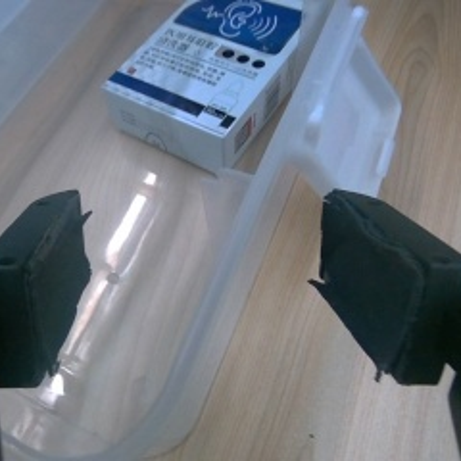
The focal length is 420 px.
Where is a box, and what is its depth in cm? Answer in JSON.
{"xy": [200, 85], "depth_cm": 23.7}
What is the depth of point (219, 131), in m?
0.22
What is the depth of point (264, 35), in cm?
24.9
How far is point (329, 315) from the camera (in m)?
0.20
